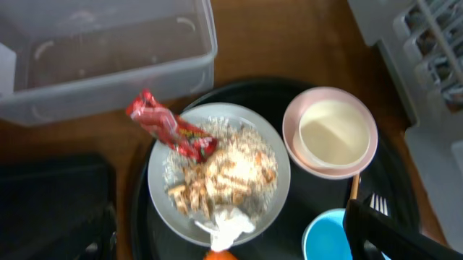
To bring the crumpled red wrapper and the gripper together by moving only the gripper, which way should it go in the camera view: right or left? Left.
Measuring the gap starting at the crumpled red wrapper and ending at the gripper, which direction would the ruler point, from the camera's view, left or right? Right.
